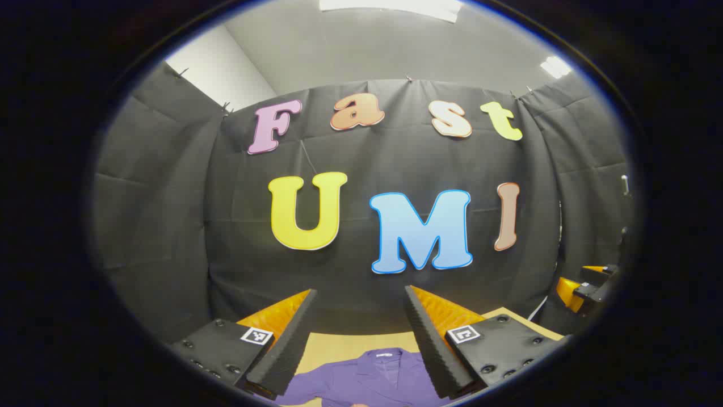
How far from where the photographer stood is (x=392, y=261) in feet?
2.05

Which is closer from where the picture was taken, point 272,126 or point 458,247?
point 458,247

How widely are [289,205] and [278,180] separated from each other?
161 mm

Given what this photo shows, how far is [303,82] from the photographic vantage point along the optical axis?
88.04 inches

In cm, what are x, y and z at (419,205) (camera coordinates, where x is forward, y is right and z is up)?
(64.2, 21.4, -0.6)

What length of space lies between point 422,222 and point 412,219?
1.56 inches

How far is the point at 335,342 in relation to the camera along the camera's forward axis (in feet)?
1.81

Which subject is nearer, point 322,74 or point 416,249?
point 416,249

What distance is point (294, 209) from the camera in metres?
0.76

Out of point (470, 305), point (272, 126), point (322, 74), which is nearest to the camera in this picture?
point (470, 305)

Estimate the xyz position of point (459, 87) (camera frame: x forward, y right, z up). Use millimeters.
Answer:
(708, 553, 747)

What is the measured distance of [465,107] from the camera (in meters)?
0.69

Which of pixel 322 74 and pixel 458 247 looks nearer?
pixel 458 247

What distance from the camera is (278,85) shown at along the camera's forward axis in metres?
2.25

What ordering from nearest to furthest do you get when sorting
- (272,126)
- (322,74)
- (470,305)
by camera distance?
1. (470,305)
2. (272,126)
3. (322,74)

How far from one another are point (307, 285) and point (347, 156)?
2.136 ft

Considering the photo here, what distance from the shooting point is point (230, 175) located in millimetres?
832

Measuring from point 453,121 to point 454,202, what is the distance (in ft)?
1.41

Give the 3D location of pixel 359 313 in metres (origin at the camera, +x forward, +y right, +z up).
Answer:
(0.639, -0.008, -0.526)

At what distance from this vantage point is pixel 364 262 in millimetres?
657

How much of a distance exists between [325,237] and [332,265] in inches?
5.10

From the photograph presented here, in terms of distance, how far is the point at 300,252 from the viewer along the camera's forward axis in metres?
0.70

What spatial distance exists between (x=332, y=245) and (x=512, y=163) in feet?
2.86
